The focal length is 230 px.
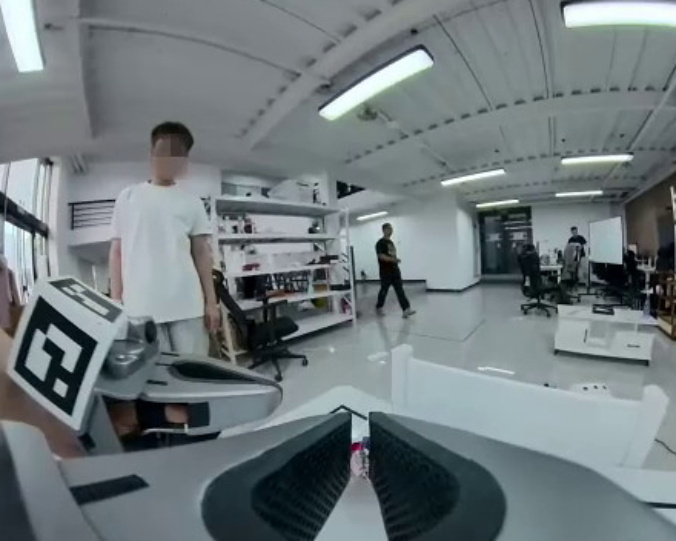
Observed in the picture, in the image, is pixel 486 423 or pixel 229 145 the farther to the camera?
pixel 229 145

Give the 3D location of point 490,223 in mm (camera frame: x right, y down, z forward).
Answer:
(3941, -1320, 5318)

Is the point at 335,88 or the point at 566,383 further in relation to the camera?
the point at 335,88

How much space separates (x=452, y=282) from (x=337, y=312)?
129.64 inches

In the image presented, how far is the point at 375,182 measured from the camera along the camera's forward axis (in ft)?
15.814

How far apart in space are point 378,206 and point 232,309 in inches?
179.49

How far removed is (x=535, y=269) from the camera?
2.891 m

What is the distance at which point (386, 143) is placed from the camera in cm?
349.2

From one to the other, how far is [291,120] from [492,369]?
3594 millimetres

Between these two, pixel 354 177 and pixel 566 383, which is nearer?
pixel 566 383

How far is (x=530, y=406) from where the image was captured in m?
0.189

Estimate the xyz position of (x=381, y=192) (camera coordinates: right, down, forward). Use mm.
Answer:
(944, -1727, 4990)

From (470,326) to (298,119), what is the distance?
3.602 metres

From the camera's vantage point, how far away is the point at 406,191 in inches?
212.23

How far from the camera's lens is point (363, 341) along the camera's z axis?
2805 millimetres

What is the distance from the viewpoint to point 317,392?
5.652 feet

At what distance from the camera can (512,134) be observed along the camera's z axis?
2.816m

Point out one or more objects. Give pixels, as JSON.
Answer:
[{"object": "wrapper", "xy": [361, 452]}]
